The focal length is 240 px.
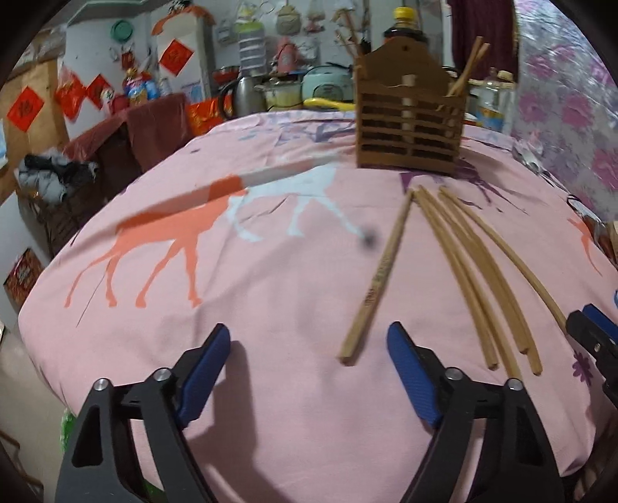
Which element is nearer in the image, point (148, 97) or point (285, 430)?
point (285, 430)

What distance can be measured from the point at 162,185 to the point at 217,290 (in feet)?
0.838

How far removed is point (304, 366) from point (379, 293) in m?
0.063

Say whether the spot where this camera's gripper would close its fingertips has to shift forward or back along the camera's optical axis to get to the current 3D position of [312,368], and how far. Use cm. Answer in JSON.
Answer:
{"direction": "back", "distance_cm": 2.4}

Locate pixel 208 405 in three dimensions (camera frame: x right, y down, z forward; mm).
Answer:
(-49, 68, 92)

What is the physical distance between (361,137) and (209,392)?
295 mm

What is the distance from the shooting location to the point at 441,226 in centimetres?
18.6

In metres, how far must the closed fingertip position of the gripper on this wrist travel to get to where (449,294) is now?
0.091

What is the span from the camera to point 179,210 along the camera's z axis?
22.8cm

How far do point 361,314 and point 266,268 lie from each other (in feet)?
0.231

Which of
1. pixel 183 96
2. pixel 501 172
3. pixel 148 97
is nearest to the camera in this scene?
pixel 501 172

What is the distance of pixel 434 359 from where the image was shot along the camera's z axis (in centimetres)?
7.8

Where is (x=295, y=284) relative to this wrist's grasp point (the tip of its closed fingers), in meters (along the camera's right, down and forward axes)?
(-0.009, -0.021, 0.017)

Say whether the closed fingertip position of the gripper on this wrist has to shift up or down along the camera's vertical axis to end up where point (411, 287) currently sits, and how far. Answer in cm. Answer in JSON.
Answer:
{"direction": "up", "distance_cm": 2.0}

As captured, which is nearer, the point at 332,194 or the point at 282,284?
the point at 282,284

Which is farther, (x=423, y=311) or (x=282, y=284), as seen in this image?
(x=282, y=284)

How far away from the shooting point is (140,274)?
0.160 meters

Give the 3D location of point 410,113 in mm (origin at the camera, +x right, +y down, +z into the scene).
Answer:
(122, -182, 229)

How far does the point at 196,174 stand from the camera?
0.303 meters

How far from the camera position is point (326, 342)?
4.63 inches

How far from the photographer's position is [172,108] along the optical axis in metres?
1.381

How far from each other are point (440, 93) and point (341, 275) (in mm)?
306

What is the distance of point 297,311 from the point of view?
133 mm

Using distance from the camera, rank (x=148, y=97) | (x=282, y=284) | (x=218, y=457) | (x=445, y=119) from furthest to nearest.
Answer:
(x=148, y=97) > (x=445, y=119) > (x=282, y=284) > (x=218, y=457)

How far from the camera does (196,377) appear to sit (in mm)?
70

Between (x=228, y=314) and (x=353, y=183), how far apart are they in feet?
0.623

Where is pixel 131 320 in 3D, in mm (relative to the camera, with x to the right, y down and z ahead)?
(-123, 39, 126)
